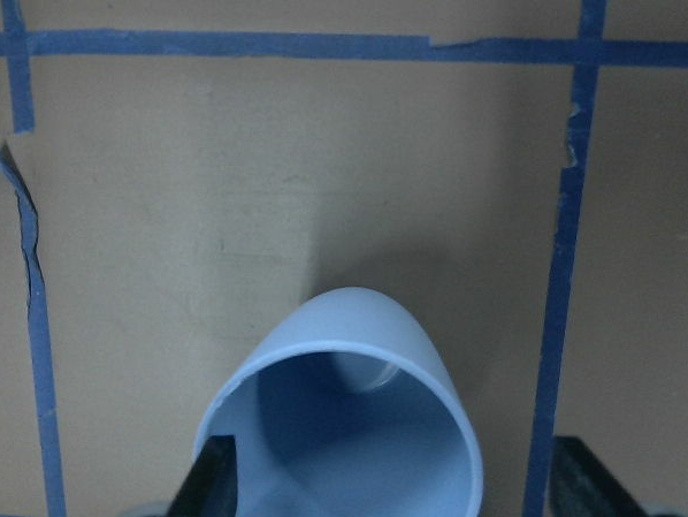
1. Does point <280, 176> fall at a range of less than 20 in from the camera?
yes
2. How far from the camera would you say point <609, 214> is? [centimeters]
22.7 cm
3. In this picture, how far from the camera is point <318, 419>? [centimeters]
22.8 cm
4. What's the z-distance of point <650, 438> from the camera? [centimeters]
24.8 cm
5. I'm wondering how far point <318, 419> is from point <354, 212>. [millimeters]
91 mm
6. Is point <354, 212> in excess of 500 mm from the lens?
no
